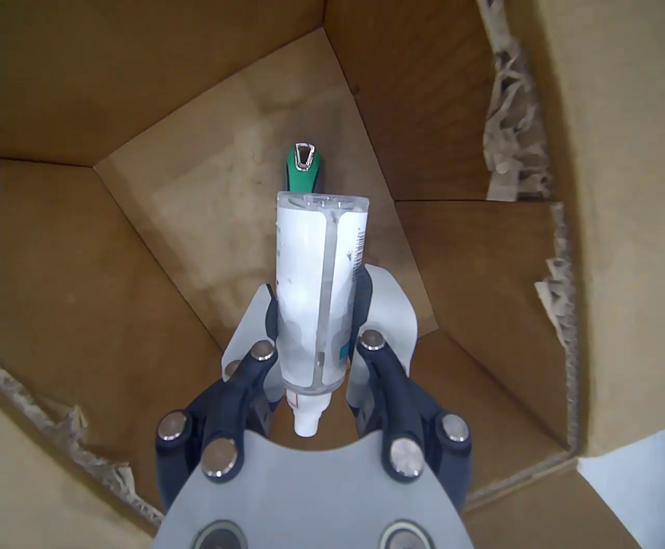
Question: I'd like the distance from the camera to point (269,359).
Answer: 0.083 m

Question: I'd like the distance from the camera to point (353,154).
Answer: 0.216 m

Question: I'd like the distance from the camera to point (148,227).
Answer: 0.220 m

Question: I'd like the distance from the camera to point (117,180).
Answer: 0.204 m

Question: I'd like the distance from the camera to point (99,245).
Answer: 0.179 m

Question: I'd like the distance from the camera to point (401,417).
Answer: 0.064 m

